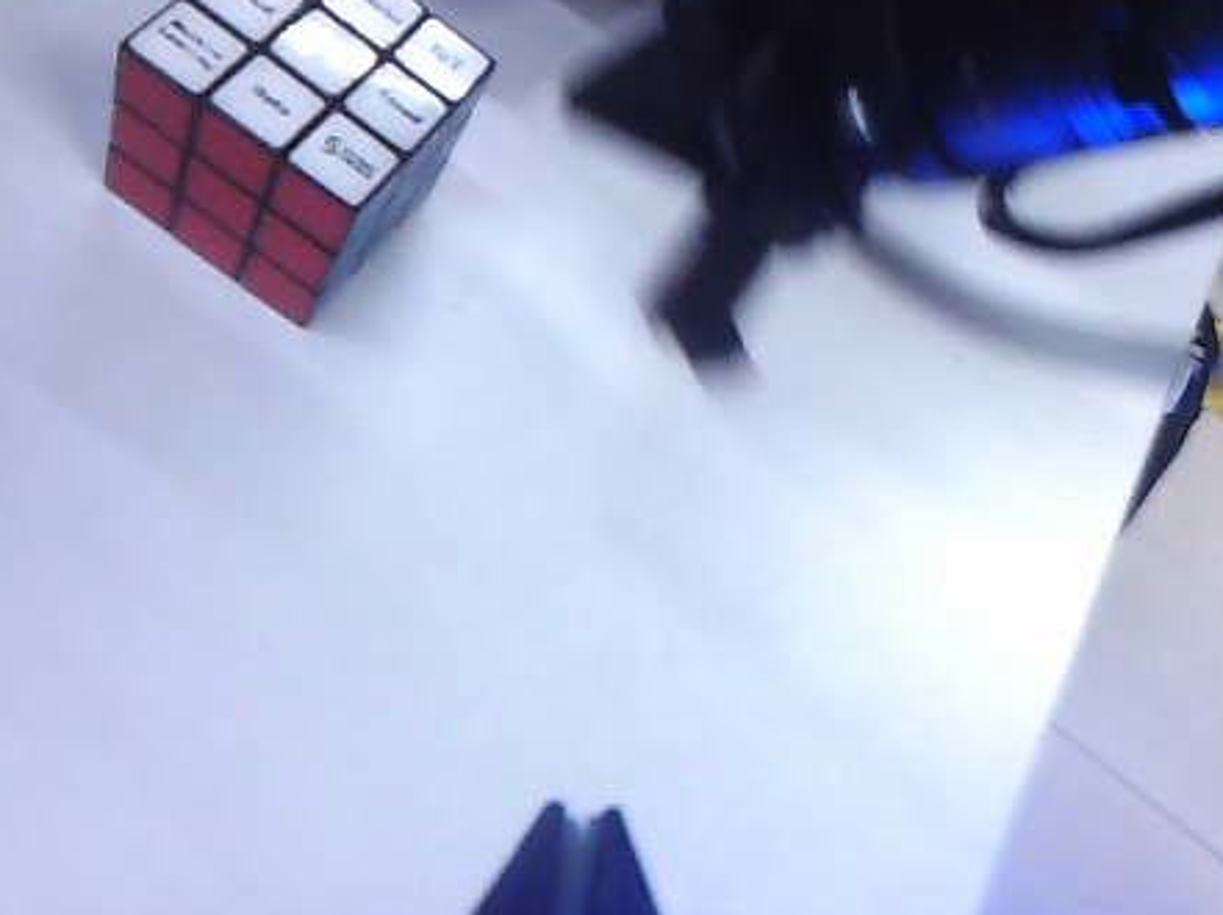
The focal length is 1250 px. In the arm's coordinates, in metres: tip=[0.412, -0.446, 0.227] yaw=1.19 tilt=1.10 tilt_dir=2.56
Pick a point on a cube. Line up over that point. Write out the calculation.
Cube: pixel (295, 103)
Going straight down, the gripper lands: below the picture
Error right in the picture: about -0.036 m
Error up in the picture: about 0.157 m
Picture right, in the arm's axes = (cos(yaw), sin(yaw)) = (cos(1.19), sin(1.19)) = (0.372, 0.928)
Picture up, in the arm's axes = (-sin(yaw), cos(yaw)) = (-0.928, 0.372)
Move = error right * picture right + error up * picture up = -0.036 * (0.372, 0.928) + 0.157 * (-0.928, 0.372) = (-0.159, 0.025) m
Target = tip + move = (0.412, -0.446) + (-0.159, 0.025) = (0.253, -0.421) m
Distance to move = sqrt((-0.159)^2 + 0.025^2) = 0.161 m
Lined up before the move (within 0.02 m)? 0.161 >= 0.02, so no
